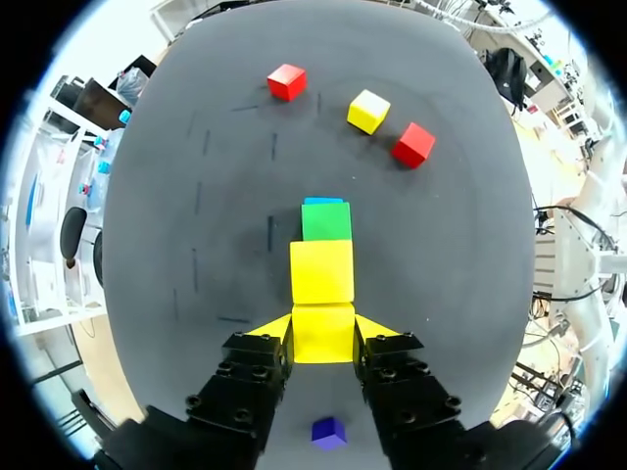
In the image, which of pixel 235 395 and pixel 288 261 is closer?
pixel 235 395

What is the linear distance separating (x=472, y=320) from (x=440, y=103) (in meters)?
0.281

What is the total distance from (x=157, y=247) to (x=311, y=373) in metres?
0.222

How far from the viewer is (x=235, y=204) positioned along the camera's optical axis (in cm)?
18.8

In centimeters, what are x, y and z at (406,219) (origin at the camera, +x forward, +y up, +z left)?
(18.9, 1.9, -8.1)

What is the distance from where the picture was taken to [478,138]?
0.197 metres

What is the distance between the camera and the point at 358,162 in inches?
7.52

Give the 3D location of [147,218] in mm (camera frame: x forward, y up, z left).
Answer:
(185, 25, 216)

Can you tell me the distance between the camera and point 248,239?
186 millimetres

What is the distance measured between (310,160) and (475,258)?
0.693 ft

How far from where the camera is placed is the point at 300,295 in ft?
0.326

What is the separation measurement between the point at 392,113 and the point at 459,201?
0.126 meters

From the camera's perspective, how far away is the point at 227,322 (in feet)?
0.594

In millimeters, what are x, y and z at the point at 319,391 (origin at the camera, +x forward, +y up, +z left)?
(178, -163, 3)

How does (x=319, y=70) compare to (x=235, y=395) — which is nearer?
(x=235, y=395)

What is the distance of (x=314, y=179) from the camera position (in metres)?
0.190

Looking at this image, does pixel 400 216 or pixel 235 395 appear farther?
pixel 400 216

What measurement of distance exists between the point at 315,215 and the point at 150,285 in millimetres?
223

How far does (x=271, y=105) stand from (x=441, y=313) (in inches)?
11.71

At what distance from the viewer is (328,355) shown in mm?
95

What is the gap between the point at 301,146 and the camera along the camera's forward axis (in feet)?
0.628
